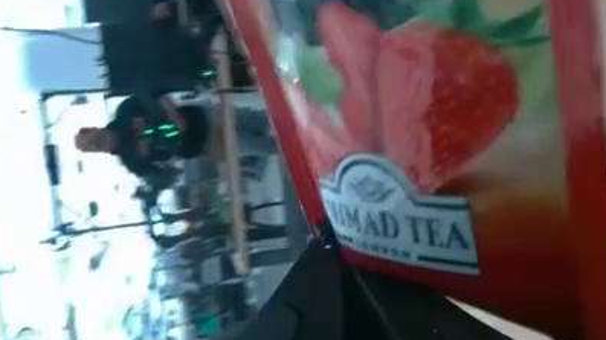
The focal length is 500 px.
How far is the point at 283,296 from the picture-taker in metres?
0.075

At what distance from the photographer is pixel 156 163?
298.1 centimetres

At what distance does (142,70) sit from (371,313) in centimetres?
299.0

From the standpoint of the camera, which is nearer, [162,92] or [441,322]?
[441,322]

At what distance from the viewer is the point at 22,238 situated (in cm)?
296.9

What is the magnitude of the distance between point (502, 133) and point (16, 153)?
131.95 inches

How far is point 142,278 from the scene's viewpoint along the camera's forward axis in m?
3.122

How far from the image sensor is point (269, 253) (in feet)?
9.079

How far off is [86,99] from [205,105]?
28.84 inches

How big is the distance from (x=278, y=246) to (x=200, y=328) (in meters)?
0.891

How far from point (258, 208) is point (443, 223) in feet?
8.991

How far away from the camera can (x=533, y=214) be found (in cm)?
7.6

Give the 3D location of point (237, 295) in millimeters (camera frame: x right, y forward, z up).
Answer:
(-427, 3195, -807)

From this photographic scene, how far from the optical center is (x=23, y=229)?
2.968m

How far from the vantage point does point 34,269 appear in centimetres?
299.6

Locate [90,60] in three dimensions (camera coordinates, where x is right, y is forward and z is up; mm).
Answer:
(-1271, 2898, 658)

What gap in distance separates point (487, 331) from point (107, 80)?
308.2 centimetres

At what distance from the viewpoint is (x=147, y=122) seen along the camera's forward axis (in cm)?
290.7

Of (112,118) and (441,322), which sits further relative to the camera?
(112,118)

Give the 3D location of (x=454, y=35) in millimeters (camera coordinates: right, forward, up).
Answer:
(22, 73, 20)

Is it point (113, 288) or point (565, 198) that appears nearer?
point (565, 198)
